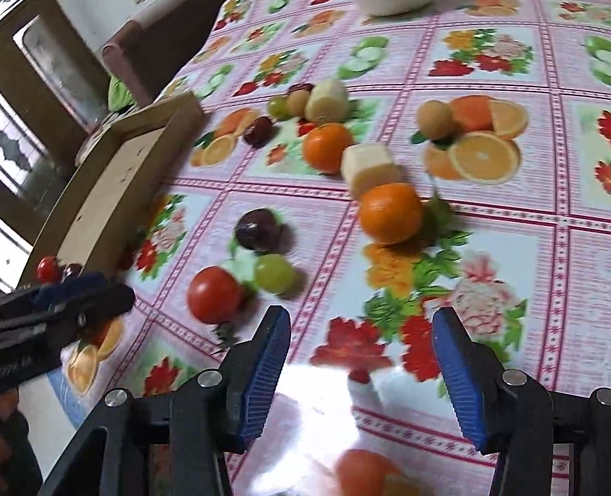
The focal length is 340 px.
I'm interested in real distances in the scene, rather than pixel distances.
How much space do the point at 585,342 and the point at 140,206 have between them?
1.190 feet

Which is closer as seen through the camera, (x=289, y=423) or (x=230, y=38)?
(x=289, y=423)

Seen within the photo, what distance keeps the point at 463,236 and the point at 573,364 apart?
8.8 centimetres

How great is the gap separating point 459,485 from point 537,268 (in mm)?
107

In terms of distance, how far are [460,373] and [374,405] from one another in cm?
6.6

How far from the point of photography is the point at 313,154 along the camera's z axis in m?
0.217

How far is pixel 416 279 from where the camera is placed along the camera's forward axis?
16.2cm

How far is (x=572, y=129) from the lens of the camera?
15.8cm

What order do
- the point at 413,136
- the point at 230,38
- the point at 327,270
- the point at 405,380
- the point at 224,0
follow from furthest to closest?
the point at 224,0
the point at 230,38
the point at 413,136
the point at 327,270
the point at 405,380

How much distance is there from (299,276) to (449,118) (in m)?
0.138

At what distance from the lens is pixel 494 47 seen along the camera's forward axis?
0.232m

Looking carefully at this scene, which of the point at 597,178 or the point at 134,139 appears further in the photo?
the point at 134,139

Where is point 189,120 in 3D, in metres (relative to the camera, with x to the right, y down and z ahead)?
(-0.143, -0.148, 0.365)

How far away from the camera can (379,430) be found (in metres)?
0.128

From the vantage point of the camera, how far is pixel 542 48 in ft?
0.673

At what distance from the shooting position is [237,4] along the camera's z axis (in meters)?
0.557

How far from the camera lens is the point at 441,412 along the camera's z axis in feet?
0.396

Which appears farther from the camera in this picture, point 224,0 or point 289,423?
point 224,0

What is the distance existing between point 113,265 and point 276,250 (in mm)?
180

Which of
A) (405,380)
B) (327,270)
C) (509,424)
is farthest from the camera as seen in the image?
(327,270)

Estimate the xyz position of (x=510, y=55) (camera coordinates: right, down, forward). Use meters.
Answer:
(0.175, -0.170, 0.218)

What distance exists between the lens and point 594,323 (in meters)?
0.105

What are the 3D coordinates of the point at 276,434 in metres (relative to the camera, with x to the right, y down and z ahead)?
(-0.017, 0.091, 0.146)
